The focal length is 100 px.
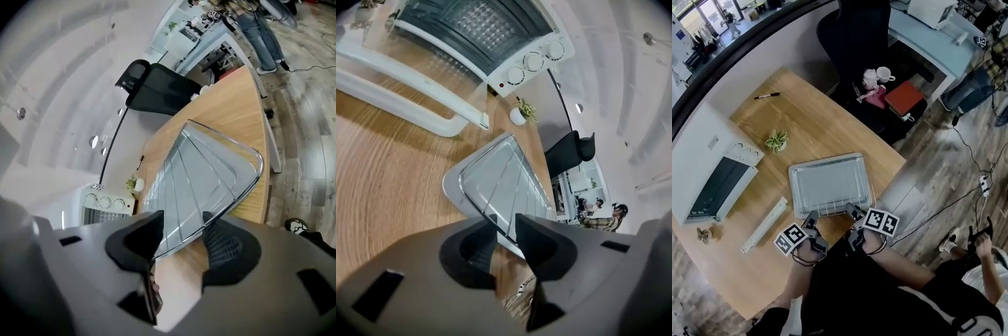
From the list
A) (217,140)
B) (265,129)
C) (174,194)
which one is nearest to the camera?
(265,129)

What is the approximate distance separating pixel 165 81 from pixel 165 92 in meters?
0.115

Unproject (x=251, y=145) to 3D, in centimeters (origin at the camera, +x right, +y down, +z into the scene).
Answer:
(10.2, -2.7, 9.3)

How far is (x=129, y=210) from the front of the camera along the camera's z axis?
17.82 inches

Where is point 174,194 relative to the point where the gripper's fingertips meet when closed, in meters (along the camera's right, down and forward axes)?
(0.001, 0.003, 0.079)

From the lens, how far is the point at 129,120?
0.744 m

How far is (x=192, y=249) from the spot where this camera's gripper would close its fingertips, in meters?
0.098

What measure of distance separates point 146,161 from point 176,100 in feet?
1.645

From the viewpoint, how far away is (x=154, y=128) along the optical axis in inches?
32.67

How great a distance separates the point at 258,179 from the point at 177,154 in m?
0.191

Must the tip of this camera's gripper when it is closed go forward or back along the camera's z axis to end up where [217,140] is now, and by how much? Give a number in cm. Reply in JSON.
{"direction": "forward", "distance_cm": 3.5}

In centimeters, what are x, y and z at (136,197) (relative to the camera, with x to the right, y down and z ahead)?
(-17.3, 16.4, 53.4)

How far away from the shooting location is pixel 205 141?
17.1 cm

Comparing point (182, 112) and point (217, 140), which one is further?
point (182, 112)

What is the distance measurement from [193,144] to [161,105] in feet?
1.922

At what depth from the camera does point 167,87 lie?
626mm

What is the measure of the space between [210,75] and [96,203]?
225.0 centimetres

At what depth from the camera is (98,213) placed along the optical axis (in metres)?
0.584

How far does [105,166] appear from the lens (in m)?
0.679

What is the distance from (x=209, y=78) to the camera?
1.216 m

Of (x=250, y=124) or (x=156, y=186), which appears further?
(x=156, y=186)

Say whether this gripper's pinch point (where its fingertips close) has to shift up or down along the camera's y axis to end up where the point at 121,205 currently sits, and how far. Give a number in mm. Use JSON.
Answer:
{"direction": "down", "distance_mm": 121}

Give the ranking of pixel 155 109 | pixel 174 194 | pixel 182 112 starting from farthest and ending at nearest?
pixel 155 109 → pixel 182 112 → pixel 174 194

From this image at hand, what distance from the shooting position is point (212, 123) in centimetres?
16.5

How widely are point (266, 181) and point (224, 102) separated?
15.9cm

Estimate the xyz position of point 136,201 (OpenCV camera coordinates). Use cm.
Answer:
(-17.5, 17.9, 52.4)

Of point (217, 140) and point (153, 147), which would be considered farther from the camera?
point (153, 147)
